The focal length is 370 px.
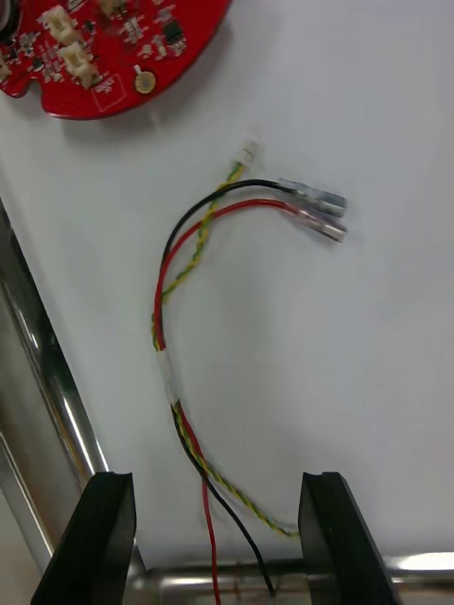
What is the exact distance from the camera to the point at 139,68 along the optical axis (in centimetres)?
10.6

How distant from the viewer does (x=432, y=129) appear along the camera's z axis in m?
0.112

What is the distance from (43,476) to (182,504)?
2.48 inches

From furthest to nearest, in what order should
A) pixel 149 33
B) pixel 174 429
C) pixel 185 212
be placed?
pixel 174 429 → pixel 185 212 → pixel 149 33

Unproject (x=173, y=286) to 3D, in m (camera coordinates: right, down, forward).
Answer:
(-0.017, -0.006, 0.141)

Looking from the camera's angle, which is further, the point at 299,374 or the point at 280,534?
the point at 280,534

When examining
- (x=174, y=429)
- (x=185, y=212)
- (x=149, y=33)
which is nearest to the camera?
(x=149, y=33)

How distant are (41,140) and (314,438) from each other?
0.154m

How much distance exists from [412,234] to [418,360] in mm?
46

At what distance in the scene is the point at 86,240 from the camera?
14.1 cm

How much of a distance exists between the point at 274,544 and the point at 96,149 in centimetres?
18.5

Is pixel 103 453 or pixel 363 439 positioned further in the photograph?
pixel 103 453

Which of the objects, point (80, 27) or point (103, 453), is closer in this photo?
point (80, 27)

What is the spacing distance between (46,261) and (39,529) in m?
0.109

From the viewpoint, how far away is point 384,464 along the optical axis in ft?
0.494

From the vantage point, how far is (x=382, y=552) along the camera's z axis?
164mm

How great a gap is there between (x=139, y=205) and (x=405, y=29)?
0.097 metres

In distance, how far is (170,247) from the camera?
0.447ft

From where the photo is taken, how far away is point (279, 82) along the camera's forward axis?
11.5 cm

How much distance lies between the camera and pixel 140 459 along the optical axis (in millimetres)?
169

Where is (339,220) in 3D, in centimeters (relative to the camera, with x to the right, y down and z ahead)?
(4.0, -2.7, 12.5)

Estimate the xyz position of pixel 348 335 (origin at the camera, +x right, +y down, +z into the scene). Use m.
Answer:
(0.047, 0.012, 0.136)

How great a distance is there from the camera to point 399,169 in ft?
0.385
